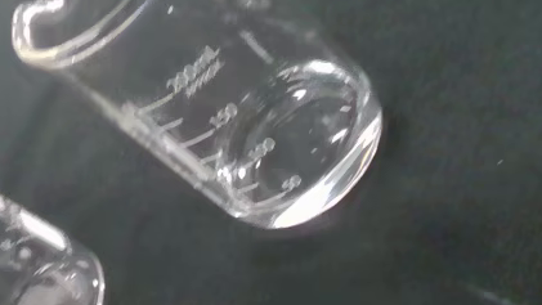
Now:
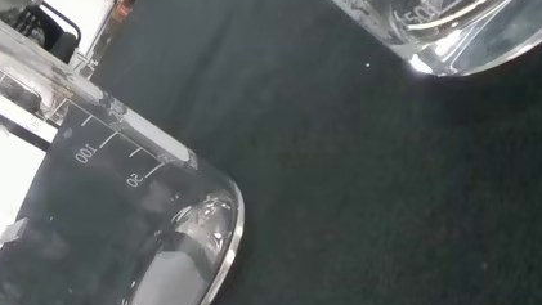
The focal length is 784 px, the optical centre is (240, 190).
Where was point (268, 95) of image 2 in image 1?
[111, 174]
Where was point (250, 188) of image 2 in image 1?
[105, 258]
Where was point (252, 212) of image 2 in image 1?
[110, 281]
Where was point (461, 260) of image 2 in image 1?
out of view
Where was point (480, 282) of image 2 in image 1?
out of view
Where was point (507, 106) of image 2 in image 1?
[289, 255]
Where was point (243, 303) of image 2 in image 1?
out of view
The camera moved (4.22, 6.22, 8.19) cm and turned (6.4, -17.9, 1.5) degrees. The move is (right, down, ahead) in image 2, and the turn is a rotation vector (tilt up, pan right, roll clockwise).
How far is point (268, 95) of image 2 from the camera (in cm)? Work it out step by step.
Same point in image 1: (111, 174)
Lens distortion: small
Corrected for the turn = (111, 174) rotated by (-6.4, 17.9, -1.5) degrees = (359, 263)
Shift in y = 263 - 95 = 168 px
Pixels from centre = 263 - 190 = 73 px
Depth = (focal length * move down - pixels from centre * move ahead) / shift = (784 * 6.22 - 73 * 8.19) / 168 = (4876.48 - 597.87) / 168 = 4278.61 / 168 = 25.5 cm
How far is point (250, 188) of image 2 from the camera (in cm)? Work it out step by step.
Same point in image 1: (105, 258)
Lens distortion: small
Corrected for the turn = (105, 258) rotated by (-6.4, 17.9, -1.5) degrees = (355, 348)
Shift in y = 348 - 188 = 160 px
Pixels from centre = 348 - 190 = 158 px
Depth = (focal length * move down - pixels from centre * move ahead) / shift = (784 * 6.22 - 158 * 8.19) / 160 = (4876.48 - 1294.02) / 160 = 3582.46 / 160 = 22.4 cm
